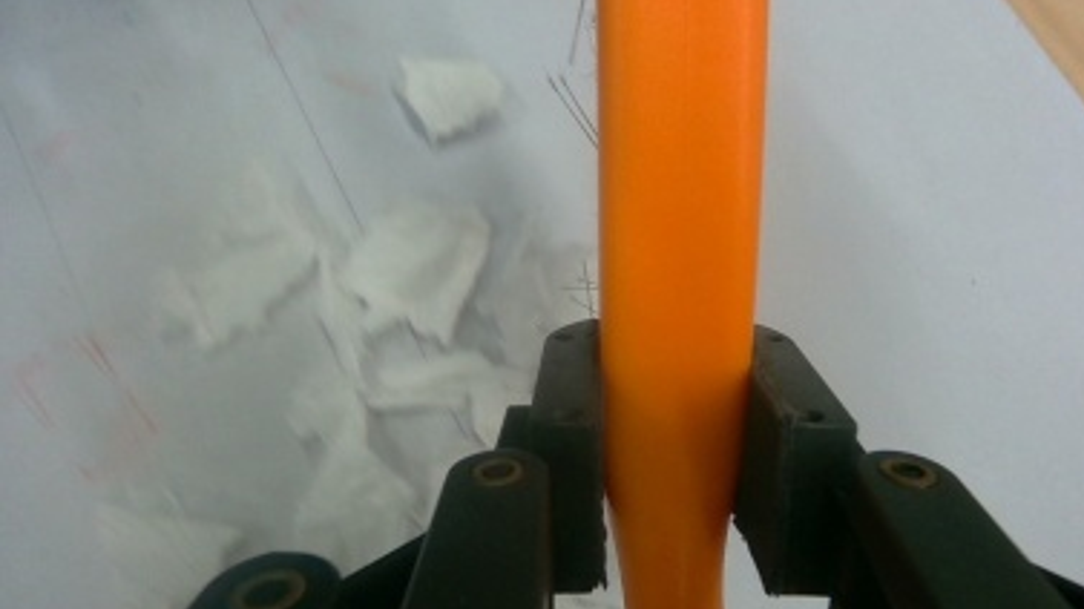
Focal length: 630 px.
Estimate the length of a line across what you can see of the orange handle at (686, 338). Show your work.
Real size: about 2.0 cm
Edge pixels: (602, 338), (749, 338)
Size in pixels = 749 - 602 = 147 px
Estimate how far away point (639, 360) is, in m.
0.09
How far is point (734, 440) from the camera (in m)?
0.09
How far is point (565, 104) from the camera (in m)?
0.24
